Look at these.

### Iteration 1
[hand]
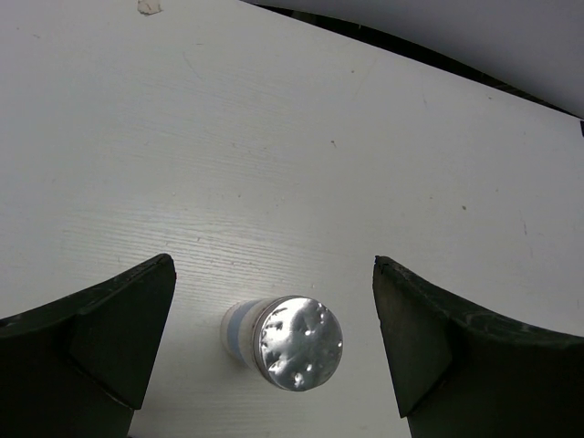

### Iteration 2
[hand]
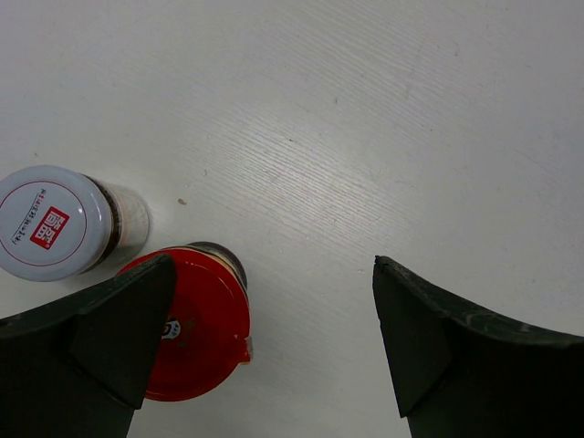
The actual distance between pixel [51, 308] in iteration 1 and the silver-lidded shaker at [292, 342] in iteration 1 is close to fifteen centimetres.
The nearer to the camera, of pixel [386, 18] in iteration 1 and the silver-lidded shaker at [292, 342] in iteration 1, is the silver-lidded shaker at [292, 342] in iteration 1.
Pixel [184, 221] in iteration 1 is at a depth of thirty-six centimetres.
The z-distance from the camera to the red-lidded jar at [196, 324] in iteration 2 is fifteen centimetres.
